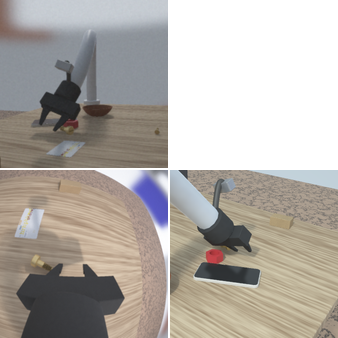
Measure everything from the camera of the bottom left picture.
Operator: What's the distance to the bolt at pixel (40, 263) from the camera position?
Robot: 13.2 cm
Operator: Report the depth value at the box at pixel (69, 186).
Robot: 20.5 cm
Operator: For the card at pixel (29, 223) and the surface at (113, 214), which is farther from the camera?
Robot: the surface at (113, 214)
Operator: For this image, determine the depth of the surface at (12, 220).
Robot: 14.1 cm
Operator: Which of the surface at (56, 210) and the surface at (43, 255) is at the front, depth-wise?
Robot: the surface at (43, 255)
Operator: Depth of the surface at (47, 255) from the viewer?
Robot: 15.7 cm
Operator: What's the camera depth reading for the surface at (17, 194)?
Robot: 15.8 cm
